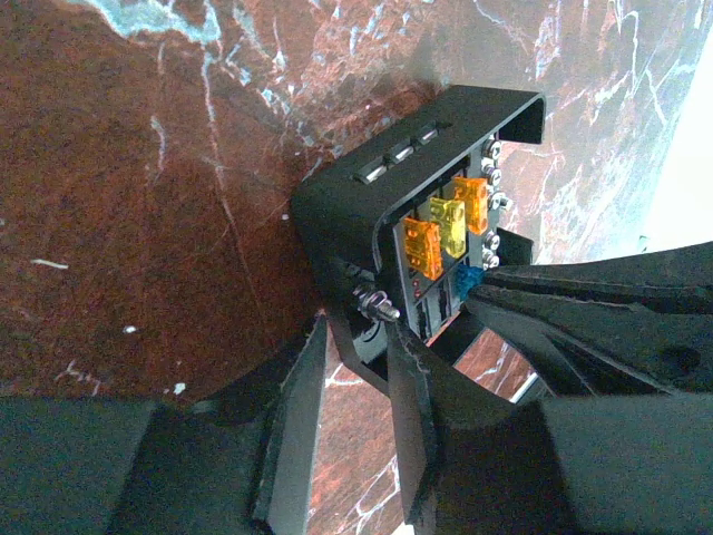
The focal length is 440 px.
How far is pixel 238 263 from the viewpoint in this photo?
0.384ft

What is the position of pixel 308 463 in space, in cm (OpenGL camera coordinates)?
(-1.2, -4.5, -10.0)

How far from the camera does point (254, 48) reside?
9.9 cm

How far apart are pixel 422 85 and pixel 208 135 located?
7.9 centimetres

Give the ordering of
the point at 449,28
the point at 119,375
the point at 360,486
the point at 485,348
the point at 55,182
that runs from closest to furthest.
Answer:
1. the point at 55,182
2. the point at 119,375
3. the point at 449,28
4. the point at 360,486
5. the point at 485,348

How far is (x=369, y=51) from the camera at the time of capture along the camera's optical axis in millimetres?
123

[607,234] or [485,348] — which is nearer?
[485,348]

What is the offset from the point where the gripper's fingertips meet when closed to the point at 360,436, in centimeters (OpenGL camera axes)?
(0.7, -5.9, -5.0)

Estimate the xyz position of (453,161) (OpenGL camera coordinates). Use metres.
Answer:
(0.026, 0.029, -0.118)

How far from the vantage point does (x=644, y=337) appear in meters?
0.10

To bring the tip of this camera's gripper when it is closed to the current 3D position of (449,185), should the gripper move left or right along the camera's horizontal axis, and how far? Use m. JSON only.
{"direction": "right", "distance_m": 0.034}

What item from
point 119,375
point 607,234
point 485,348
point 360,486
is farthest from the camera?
point 607,234

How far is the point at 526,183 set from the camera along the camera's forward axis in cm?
23.4

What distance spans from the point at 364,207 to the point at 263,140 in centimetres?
3.1

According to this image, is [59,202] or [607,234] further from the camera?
[607,234]

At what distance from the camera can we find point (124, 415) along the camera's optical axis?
0.03m

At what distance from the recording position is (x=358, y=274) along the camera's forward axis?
135 mm

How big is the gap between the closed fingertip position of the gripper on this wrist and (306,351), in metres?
0.04

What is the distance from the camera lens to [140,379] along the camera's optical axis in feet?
0.35

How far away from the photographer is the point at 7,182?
0.07 meters

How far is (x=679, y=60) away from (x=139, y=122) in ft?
1.49

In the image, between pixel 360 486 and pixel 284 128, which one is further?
pixel 360 486

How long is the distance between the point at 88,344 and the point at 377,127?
99 millimetres

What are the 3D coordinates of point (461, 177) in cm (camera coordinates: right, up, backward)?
(3.2, 2.8, -13.4)

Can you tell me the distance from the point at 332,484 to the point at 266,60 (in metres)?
0.17

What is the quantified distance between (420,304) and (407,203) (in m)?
0.04

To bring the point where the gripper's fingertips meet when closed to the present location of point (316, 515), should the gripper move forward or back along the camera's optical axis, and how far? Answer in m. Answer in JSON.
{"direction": "forward", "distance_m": 0.048}
